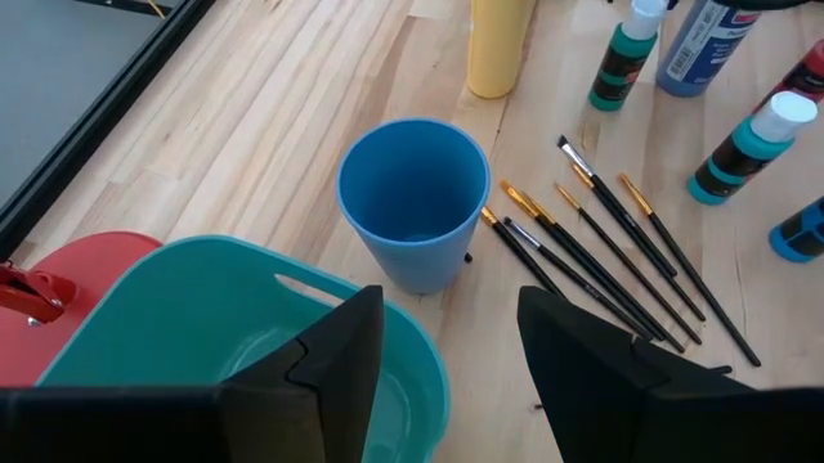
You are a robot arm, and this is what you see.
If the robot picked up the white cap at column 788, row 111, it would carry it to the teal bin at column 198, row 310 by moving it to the left in the frame.
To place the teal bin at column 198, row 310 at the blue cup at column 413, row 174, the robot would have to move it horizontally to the right in the image.
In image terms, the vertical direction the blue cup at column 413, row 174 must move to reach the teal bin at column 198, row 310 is down.
